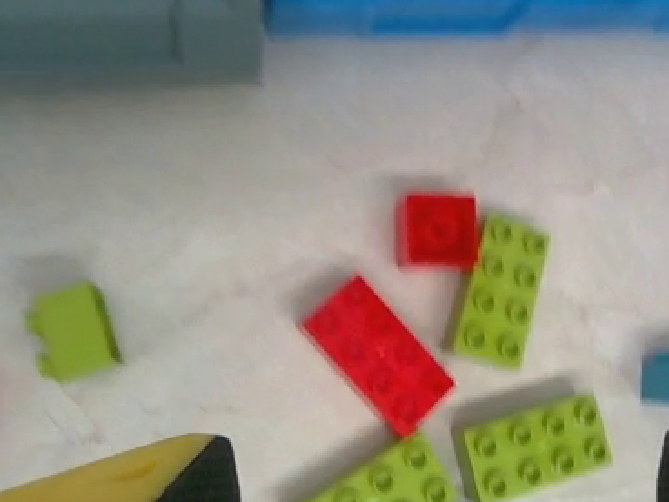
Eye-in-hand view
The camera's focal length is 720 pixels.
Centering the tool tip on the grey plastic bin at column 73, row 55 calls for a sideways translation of 13.3 centimetres to the left.
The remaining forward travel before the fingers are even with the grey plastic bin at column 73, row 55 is 18.5 centimetres.
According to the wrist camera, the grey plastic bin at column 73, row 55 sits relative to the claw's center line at 0.7 centimetres up.
